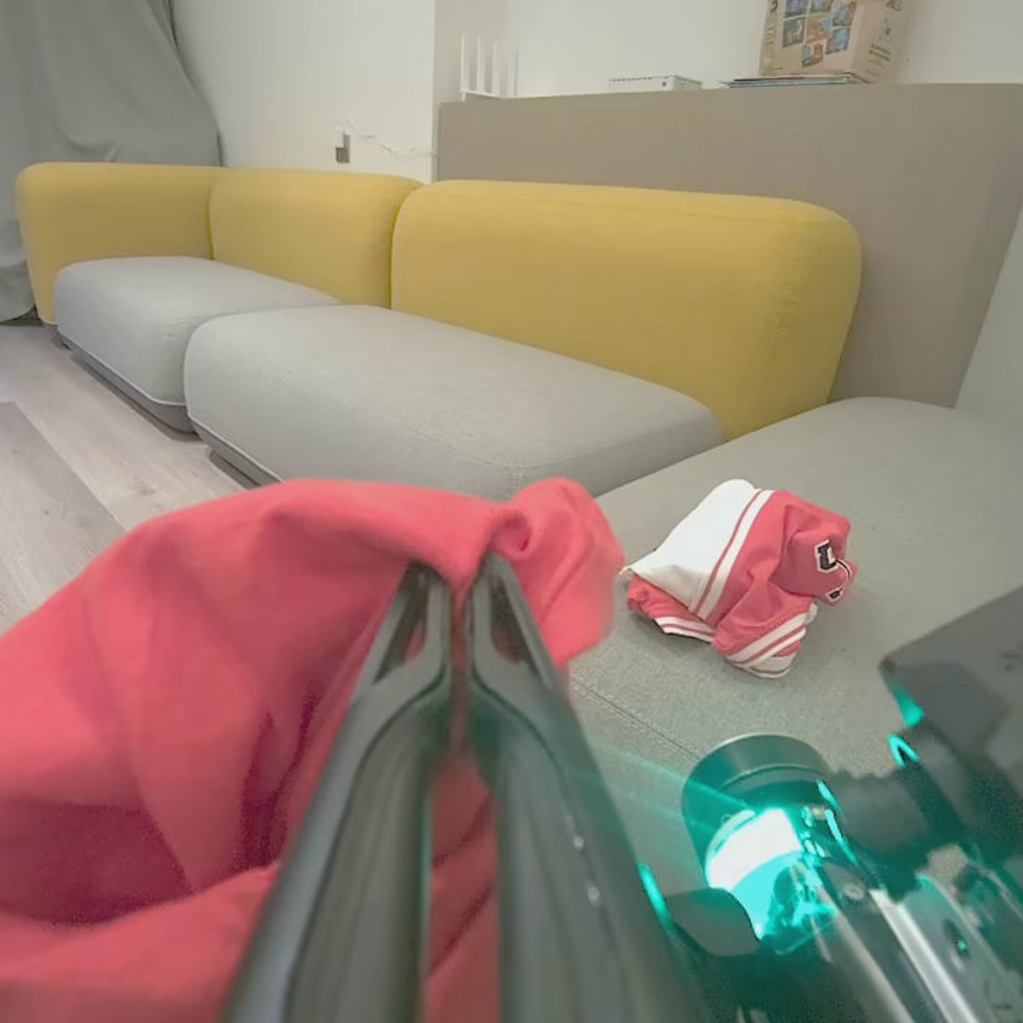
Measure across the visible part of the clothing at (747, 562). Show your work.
True size ≈ 12.5 cm
Edges: (708, 641), (782, 492)
Size in the image = √((782 - 708)² + (641 - 492)²) = 166 px
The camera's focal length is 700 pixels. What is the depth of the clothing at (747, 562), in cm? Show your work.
Distance = focal length × true size / size in the image = 700 × 12.5 / 166 = 52.7 cm
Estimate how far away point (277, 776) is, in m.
0.113
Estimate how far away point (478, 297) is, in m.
1.714
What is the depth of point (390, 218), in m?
1.948
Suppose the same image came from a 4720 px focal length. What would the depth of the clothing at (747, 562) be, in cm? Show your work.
Distance = focal length × true size / size in the image = 4720 × 12.5 / 166 = 355.4 cm
